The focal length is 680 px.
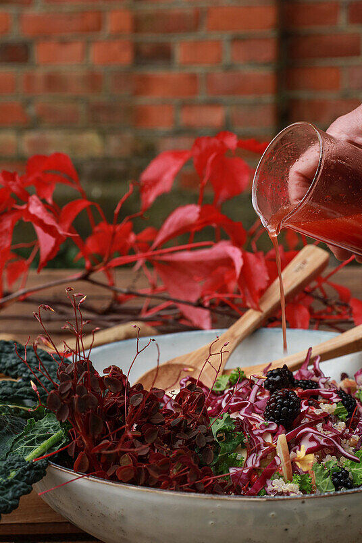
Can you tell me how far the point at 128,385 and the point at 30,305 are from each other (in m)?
0.94

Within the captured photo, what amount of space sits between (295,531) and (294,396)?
0.23 metres

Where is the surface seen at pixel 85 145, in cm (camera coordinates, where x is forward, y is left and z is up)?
(275, 38, 51)

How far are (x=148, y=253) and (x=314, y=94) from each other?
1616mm

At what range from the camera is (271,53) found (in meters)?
2.35

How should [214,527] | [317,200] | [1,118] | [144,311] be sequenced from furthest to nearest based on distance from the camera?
[1,118] → [144,311] → [317,200] → [214,527]

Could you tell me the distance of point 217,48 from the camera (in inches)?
93.8

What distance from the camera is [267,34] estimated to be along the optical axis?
2.34 metres

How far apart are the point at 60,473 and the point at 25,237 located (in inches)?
95.3

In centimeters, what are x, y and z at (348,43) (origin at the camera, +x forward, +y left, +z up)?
(244, -60, 82)

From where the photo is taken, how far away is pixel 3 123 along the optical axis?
9.16 ft

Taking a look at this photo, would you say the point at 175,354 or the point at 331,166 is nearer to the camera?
the point at 331,166

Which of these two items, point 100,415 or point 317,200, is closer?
point 100,415

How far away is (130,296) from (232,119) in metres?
1.19

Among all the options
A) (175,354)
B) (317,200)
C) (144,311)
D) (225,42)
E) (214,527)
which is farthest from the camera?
(225,42)

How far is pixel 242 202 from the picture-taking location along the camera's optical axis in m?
2.66

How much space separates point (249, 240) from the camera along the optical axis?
2725mm

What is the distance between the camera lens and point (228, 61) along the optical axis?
2.39 m

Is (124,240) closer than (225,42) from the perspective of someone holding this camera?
Yes

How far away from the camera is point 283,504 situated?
551 mm

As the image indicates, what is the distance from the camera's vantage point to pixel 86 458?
0.62 meters

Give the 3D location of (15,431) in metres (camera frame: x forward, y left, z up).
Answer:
(0.70, 0.17, -0.16)

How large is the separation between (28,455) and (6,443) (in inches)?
1.6
